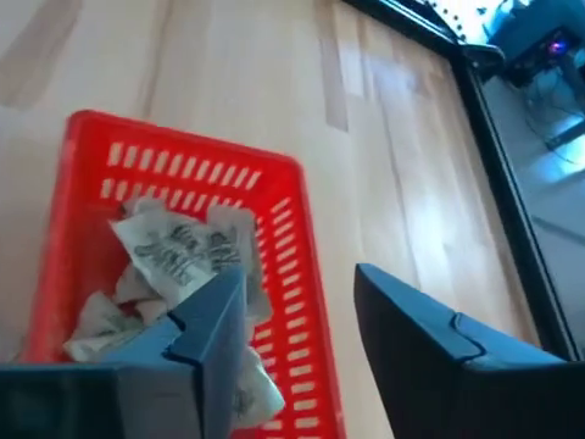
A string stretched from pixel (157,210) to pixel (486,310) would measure 271 mm.
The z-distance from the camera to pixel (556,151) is 2815 mm.
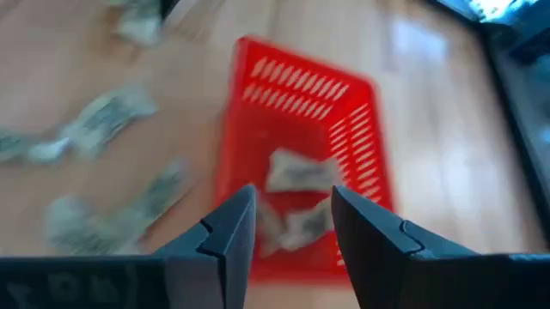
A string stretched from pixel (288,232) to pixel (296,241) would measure 8 mm.
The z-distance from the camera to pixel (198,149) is 201 mm.
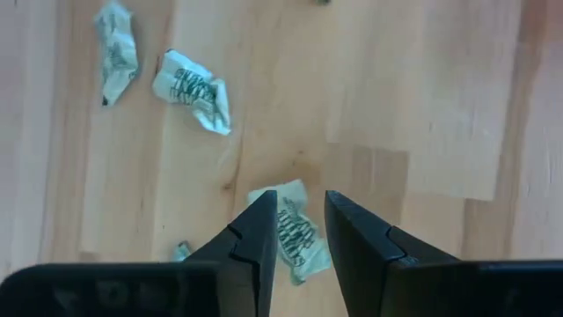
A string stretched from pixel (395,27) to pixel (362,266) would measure 121 mm.
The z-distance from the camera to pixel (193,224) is 155 mm.
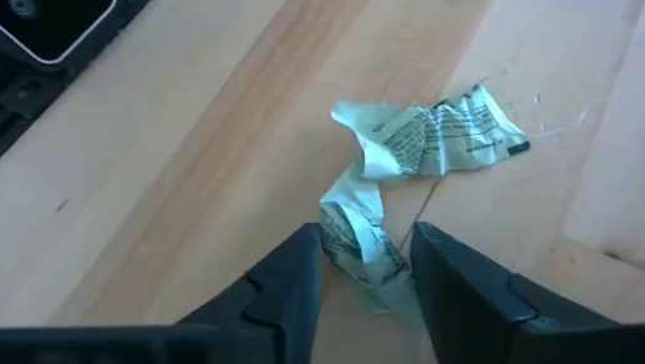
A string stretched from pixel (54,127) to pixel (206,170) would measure 70 mm.
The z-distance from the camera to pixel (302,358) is 78 mm.
